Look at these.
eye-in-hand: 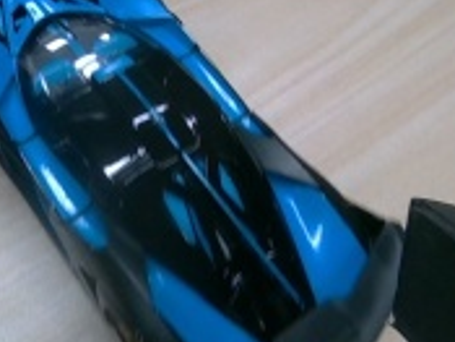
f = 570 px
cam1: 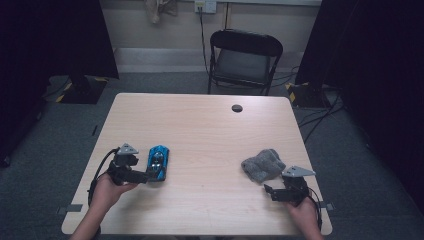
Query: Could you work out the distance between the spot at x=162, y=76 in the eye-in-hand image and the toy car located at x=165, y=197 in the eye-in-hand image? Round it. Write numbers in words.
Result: three centimetres
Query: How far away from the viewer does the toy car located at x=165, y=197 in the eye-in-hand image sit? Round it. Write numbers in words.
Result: fourteen centimetres
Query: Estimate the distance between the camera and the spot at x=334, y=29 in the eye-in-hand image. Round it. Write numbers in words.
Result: twenty-two centimetres
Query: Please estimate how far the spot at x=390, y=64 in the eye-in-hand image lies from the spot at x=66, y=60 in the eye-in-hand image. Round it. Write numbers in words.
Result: twelve centimetres
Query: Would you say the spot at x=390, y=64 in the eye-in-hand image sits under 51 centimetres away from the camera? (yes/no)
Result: yes
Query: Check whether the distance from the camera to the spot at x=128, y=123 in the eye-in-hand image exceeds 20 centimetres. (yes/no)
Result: no
